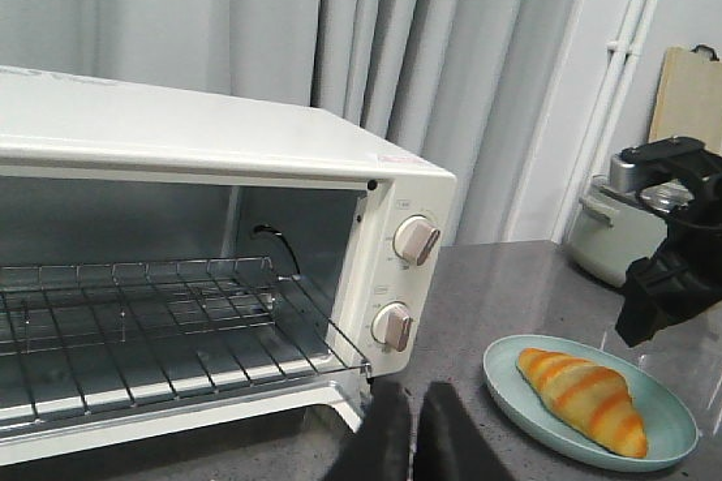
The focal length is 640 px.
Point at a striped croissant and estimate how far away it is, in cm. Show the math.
Pixel: (587, 393)
Opposite edges: (522, 350), (644, 432)
Size in the image = √((644 − 522)² + (432 − 350)²) = 147 px
Real size ≈ 14.3 cm
Distance from the camera = focal length × real size ÷ size in the image = 640 × 14.3 ÷ 147 = 62.3 cm
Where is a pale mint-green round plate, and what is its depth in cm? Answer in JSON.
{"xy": [667, 419], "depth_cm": 61.9}
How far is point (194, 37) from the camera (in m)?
0.623
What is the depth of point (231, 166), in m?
0.373
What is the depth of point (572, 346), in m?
0.692
